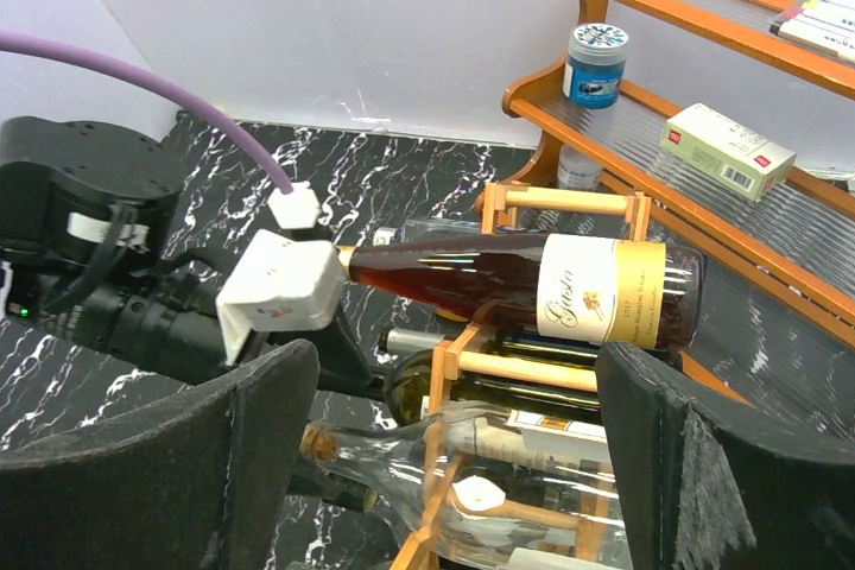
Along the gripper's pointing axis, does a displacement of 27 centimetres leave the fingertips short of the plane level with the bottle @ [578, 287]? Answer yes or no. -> No.
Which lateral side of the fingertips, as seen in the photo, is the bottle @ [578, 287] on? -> Right.
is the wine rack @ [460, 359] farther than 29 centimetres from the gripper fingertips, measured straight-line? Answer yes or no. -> No.
